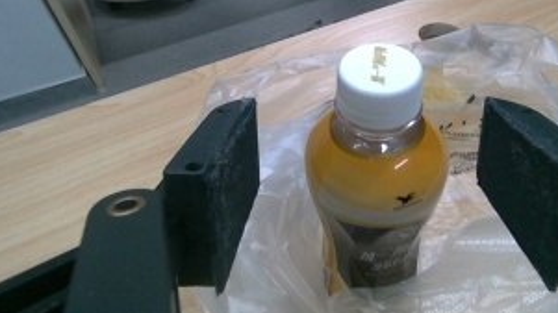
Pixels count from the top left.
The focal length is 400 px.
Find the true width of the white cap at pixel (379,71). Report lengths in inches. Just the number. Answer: 1.1
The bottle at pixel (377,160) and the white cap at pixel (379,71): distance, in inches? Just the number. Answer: 1.3
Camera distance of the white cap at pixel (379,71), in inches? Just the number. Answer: 5.4
